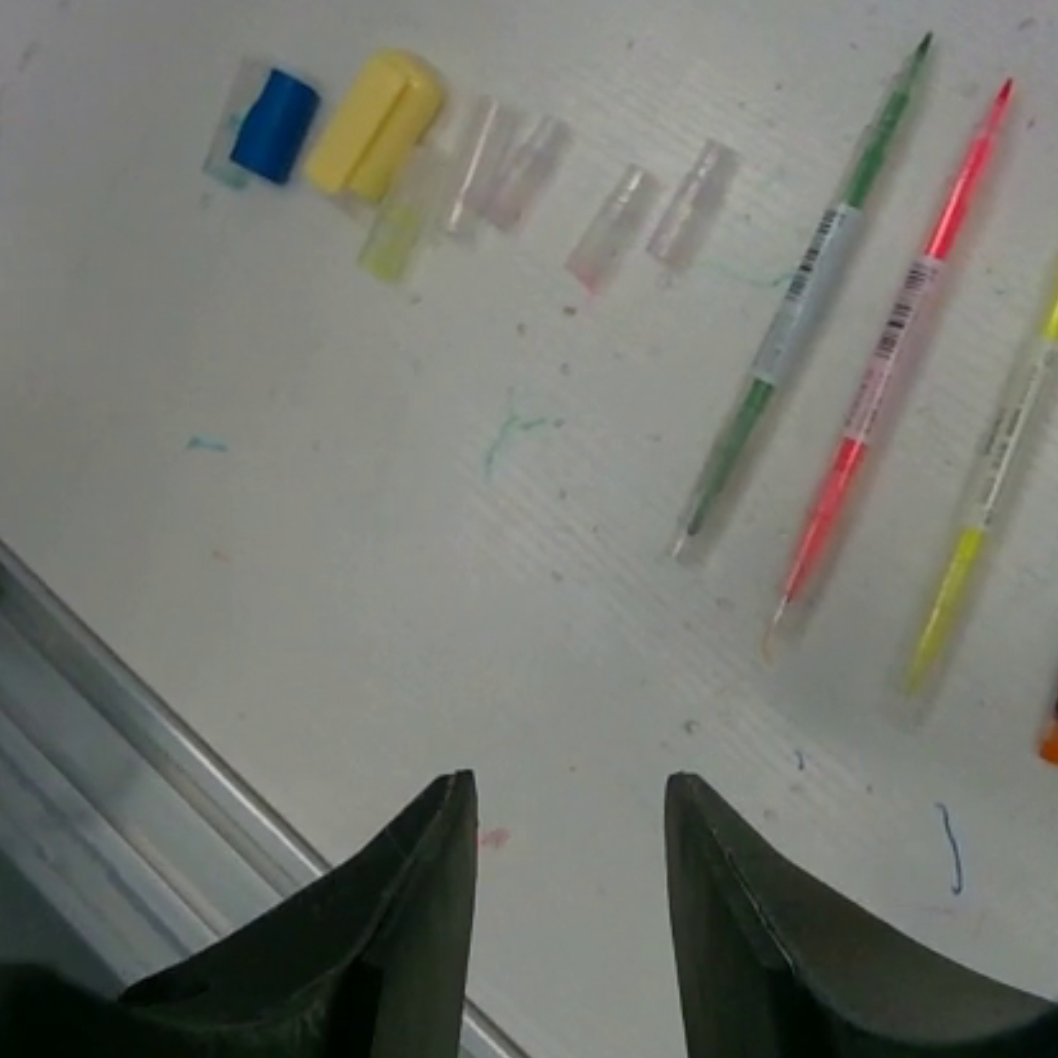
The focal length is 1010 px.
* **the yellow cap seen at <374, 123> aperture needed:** 24mm.
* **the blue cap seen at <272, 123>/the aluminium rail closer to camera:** The blue cap.
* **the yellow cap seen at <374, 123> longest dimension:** 46mm.
